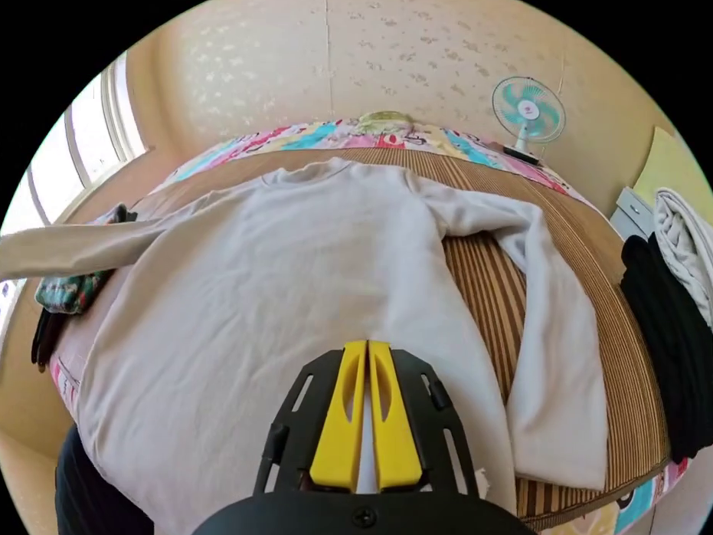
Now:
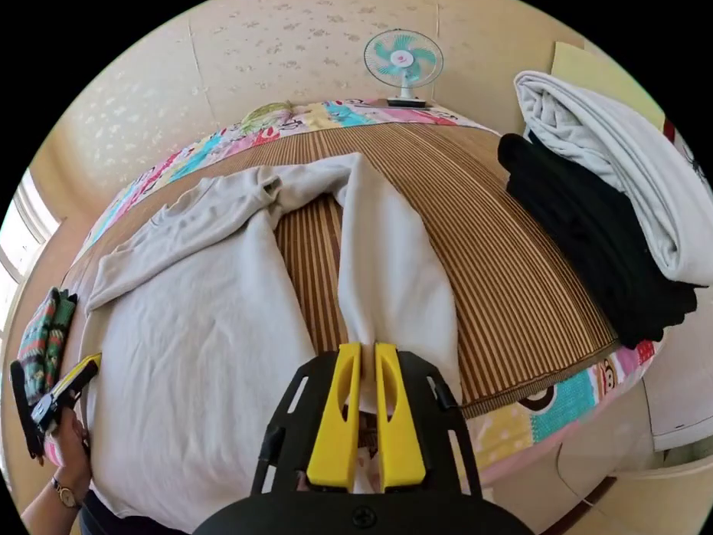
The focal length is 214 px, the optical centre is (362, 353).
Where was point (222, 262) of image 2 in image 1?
[373, 258]
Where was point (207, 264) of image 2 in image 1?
[350, 252]
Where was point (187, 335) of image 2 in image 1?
[317, 332]
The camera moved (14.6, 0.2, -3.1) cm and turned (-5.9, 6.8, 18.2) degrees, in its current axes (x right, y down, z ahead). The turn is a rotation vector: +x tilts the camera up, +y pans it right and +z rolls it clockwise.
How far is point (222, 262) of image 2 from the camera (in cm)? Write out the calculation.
Same point in image 1: (373, 258)
Lens distortion: too large to triangulate
Depth ≈ 25.0 cm
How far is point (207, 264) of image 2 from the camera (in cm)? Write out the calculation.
Same point in image 1: (350, 252)
Lens distortion: too large to triangulate
Depth ≈ 25.2 cm
